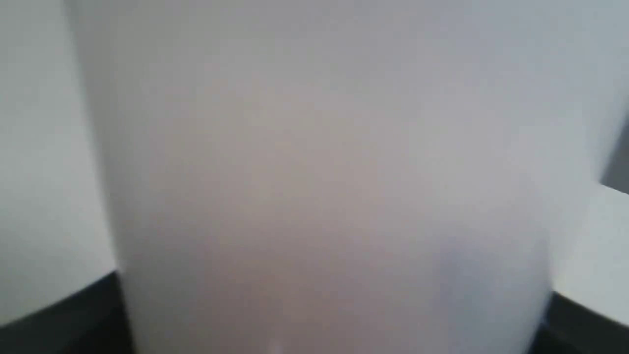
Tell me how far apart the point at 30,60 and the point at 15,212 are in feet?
0.74

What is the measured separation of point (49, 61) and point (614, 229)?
48.3 centimetres

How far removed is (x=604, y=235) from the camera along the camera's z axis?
1.011 feet

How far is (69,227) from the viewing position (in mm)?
223

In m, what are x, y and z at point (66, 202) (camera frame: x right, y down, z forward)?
(-0.134, 0.020, 0.239)

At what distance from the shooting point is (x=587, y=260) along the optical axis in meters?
0.28

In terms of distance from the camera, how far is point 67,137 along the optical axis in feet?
0.97

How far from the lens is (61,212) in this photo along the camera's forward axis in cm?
23.2

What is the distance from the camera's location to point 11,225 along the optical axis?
0.714 feet

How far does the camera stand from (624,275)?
271 millimetres

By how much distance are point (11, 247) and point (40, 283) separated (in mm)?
30

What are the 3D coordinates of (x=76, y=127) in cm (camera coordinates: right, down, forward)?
(-16.8, -2.8, 31.1)

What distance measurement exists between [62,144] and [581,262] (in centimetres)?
34.0

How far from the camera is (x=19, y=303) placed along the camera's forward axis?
7.11 inches

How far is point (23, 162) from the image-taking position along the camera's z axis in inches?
10.39

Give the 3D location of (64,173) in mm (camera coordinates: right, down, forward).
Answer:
(-148, 4, 262)
